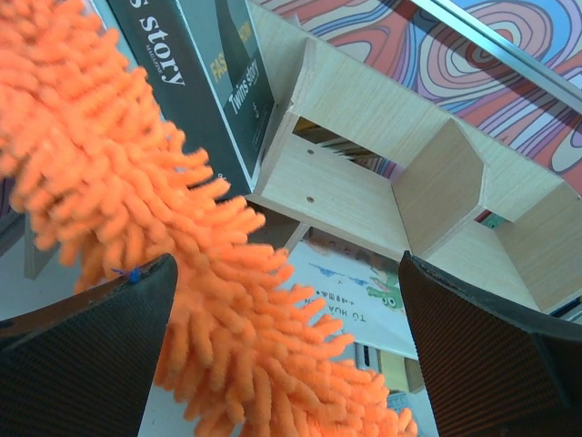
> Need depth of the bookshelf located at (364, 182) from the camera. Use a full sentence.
From the lens, the bookshelf located at (364, 182) is about 44.7cm away.
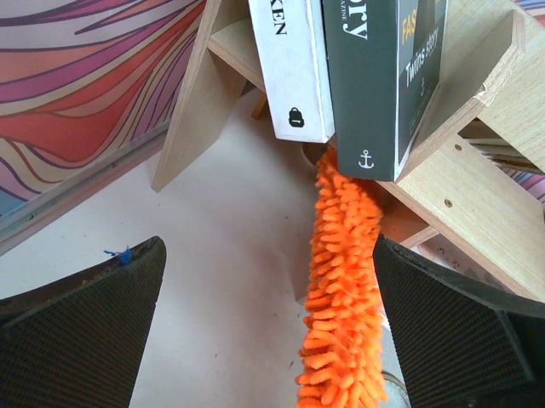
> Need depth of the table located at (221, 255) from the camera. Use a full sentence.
From the lens, the table located at (221, 255) is about 44.9cm away.
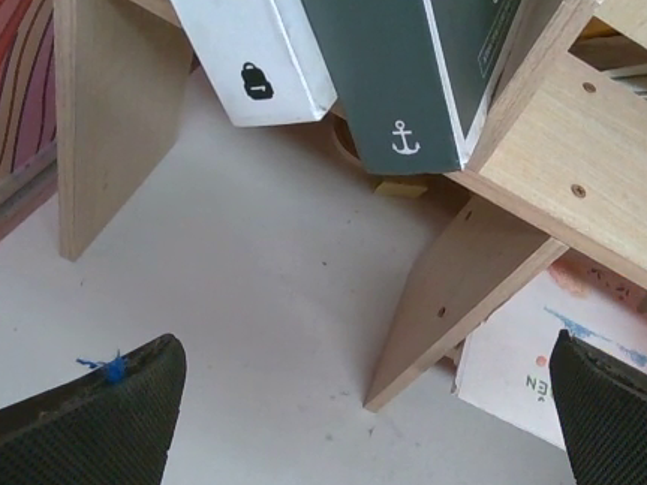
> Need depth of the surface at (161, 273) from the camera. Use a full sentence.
From the lens, the surface at (161, 273) is about 46.1cm away.
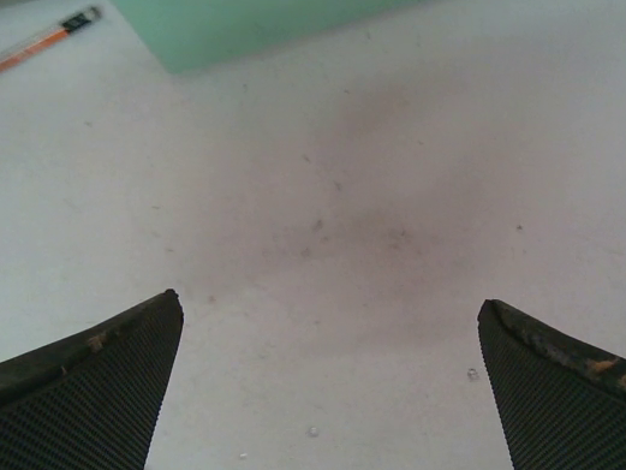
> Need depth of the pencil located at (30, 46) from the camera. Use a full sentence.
From the lens, the pencil located at (30, 46) is about 26.8cm away.
